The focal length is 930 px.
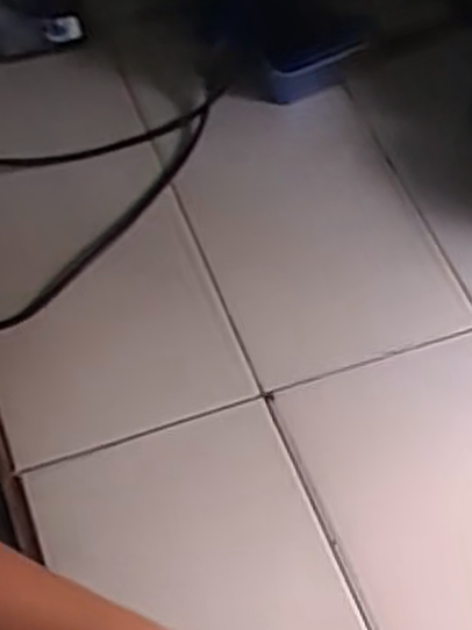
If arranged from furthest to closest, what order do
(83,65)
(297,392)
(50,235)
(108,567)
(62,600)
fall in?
(83,65)
(50,235)
(297,392)
(108,567)
(62,600)

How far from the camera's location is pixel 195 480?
692 millimetres

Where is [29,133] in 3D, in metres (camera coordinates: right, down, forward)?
(-0.187, -0.164, 0.886)

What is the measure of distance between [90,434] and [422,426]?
259 millimetres

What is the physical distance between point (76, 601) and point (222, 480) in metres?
0.23

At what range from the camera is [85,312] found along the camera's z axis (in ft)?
2.50

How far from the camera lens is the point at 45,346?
748mm

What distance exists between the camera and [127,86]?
3.050ft

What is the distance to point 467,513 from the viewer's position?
692 millimetres

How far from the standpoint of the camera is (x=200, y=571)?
656 mm

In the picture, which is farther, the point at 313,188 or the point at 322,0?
the point at 322,0

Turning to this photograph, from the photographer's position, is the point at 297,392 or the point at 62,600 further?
the point at 297,392

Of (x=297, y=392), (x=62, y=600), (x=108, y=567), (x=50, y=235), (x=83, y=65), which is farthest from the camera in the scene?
(x=83, y=65)

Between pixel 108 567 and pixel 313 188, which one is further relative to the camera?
pixel 313 188

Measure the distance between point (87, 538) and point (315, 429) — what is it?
19.2 cm

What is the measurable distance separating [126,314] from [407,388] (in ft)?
0.77

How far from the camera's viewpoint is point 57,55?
0.96 meters

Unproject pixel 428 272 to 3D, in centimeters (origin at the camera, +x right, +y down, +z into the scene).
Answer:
(17.0, -3.7, 82.1)

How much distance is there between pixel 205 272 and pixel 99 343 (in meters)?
0.11

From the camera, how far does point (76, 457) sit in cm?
69.9

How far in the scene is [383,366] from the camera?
753mm

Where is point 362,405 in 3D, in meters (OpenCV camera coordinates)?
(0.101, 0.072, 0.735)

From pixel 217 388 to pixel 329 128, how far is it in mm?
296
